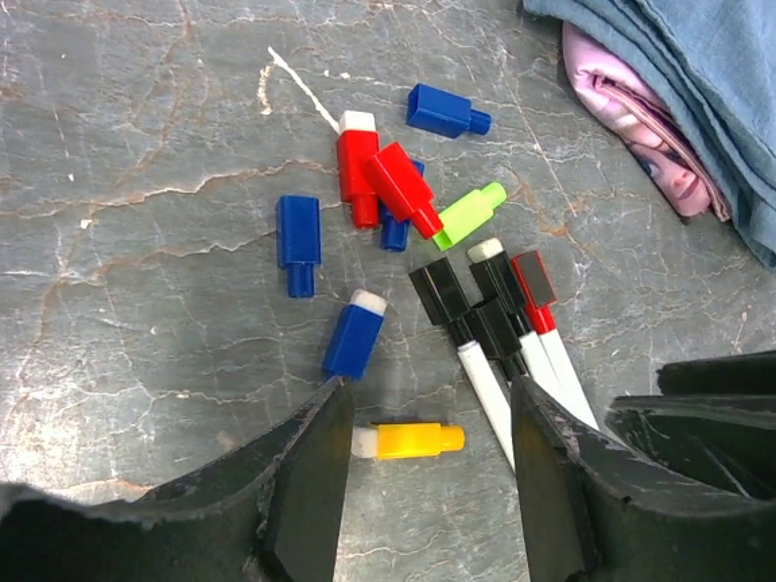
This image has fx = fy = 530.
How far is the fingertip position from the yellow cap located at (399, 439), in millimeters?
About 39 millimeters from the yellow cap located at (399, 439).
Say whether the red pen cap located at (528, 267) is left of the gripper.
no
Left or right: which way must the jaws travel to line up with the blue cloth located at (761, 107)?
Easy: right.
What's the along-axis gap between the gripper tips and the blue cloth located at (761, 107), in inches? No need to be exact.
Approximately 6 inches.
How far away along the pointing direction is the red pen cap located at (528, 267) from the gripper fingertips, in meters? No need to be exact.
About 0.07 meters along the axis.
